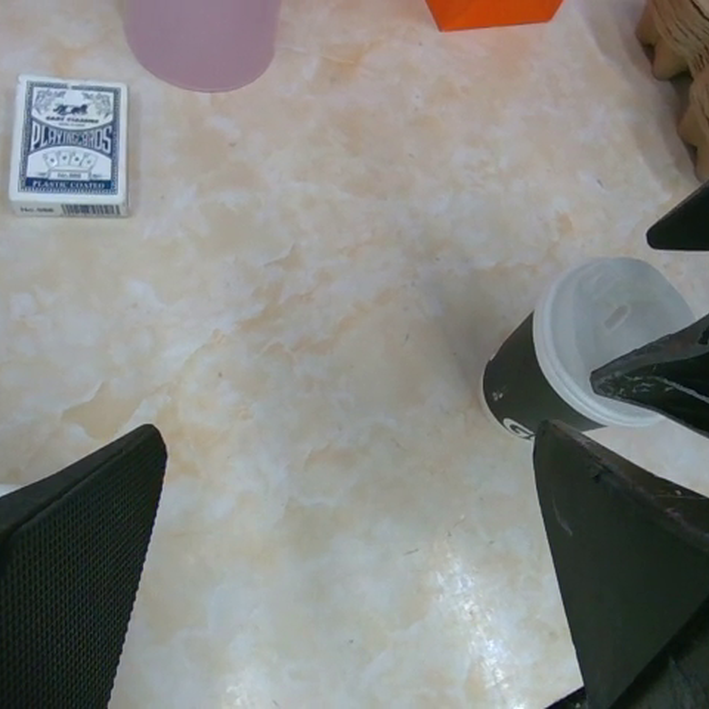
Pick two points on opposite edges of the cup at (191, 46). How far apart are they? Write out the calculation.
Actual size ~ 9.7 cm
Opposite edges: (130, 46), (273, 46)
Size in pixels = 273 - 130 = 143 px
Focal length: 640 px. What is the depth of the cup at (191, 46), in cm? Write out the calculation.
Distance from the camera = focal length * actual size / size in pixels = 640 * 9.7 / 143 = 43.4 cm
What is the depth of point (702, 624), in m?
0.08
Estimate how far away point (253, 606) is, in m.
0.34
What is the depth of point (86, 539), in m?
0.10
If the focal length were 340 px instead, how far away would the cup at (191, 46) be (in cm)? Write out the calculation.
Distance from the camera = focal length * actual size / size in pixels = 340 * 9.7 / 143 = 23.1 cm
